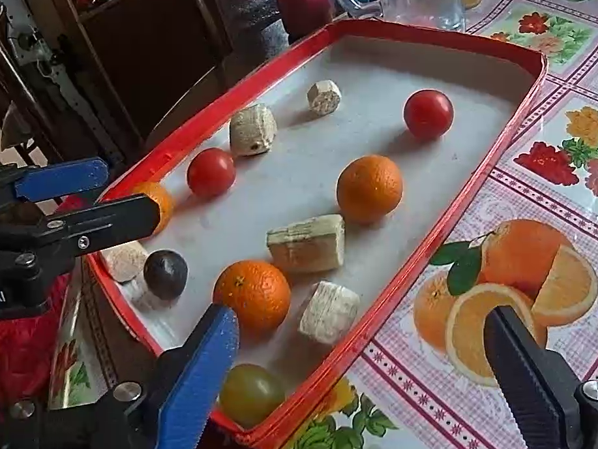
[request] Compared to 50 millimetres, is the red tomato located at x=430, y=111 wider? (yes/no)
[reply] No
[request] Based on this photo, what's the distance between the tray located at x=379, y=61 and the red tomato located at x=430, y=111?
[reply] 0.120 metres
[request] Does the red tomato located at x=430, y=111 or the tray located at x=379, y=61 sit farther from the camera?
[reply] The tray
